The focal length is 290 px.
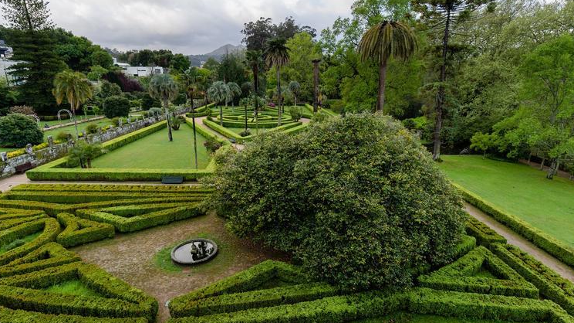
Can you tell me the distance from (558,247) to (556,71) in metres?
15.2

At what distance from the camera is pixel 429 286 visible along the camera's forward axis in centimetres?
969

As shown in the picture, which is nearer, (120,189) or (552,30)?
(120,189)

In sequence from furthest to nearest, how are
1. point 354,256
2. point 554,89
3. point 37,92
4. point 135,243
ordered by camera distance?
point 37,92 → point 554,89 → point 135,243 → point 354,256

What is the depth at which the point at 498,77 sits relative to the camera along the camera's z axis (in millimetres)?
28946

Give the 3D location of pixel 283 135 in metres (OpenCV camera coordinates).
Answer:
(-0.18, -1.17, 13.12)

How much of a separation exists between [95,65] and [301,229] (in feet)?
274

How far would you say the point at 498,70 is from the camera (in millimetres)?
28239

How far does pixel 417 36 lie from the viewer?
29882 millimetres

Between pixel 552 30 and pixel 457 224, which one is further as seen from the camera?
pixel 552 30

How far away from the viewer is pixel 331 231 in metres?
9.32

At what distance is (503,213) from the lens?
50.1 feet

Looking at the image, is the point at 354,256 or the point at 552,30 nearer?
the point at 354,256

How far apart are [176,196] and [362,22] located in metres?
26.5

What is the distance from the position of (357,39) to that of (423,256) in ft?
89.2

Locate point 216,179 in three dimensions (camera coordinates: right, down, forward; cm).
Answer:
(-334, 85, 1357)

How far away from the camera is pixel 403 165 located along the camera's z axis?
35.2ft

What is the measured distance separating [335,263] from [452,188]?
653cm

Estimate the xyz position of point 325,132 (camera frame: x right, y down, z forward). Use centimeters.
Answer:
(152, -117, 1177)

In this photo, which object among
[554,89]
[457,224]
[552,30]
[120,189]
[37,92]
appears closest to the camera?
[457,224]

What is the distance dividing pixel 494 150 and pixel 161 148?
112 feet

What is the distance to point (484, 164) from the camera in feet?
91.0

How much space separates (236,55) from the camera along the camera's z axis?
7685cm
